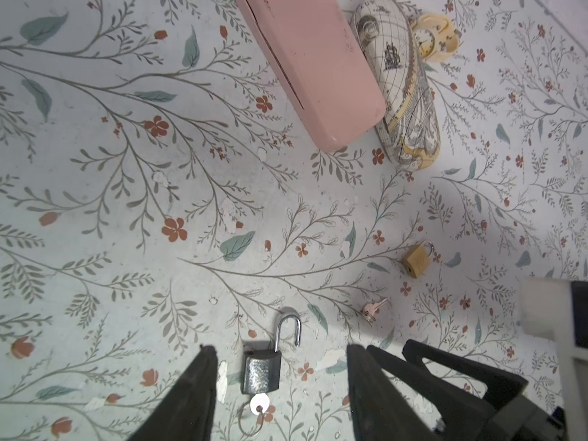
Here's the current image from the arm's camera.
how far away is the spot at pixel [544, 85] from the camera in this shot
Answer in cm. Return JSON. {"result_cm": 37.4}
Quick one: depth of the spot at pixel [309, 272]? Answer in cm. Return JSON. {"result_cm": 23.1}
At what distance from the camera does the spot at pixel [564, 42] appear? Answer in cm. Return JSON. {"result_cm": 39.4}
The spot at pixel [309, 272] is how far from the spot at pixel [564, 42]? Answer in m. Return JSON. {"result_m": 0.529}
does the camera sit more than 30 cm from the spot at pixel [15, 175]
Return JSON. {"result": false}
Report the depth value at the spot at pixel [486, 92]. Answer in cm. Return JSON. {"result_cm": 32.7}
